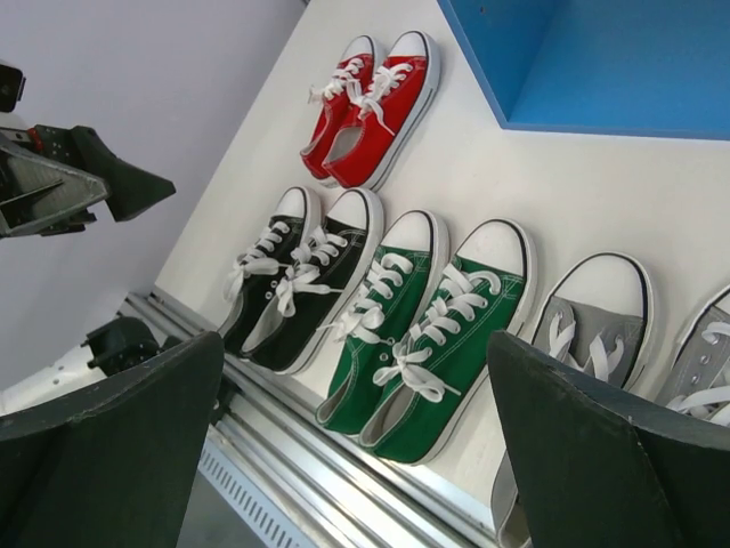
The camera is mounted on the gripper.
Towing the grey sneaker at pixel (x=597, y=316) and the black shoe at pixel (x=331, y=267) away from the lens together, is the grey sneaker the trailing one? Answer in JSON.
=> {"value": "yes"}
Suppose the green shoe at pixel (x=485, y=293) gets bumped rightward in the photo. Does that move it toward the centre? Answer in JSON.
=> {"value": "no"}
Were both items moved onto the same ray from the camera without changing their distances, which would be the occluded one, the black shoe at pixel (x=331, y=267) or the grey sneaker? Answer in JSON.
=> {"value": "the black shoe"}
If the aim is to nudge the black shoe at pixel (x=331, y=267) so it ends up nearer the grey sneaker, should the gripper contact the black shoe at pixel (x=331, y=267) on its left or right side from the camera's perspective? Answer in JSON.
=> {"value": "left"}
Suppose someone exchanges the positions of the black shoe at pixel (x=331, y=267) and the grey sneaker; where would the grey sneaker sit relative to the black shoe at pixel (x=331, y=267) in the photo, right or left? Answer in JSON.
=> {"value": "left"}
